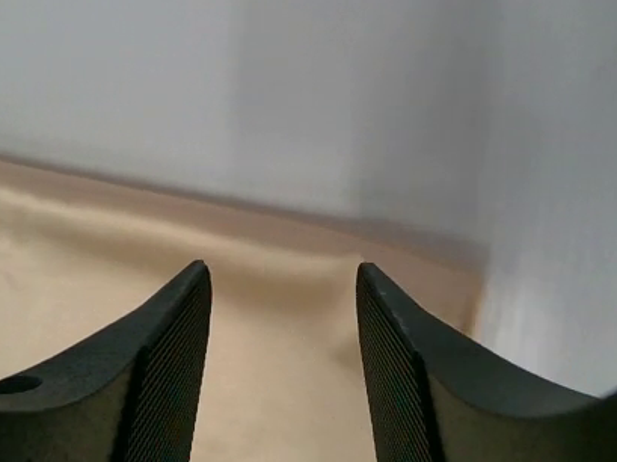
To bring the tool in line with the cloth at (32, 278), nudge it left.
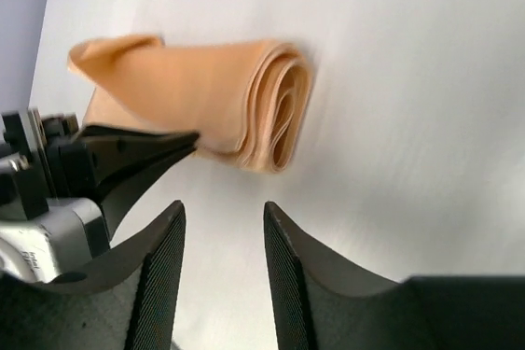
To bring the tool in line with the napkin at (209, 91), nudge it left.
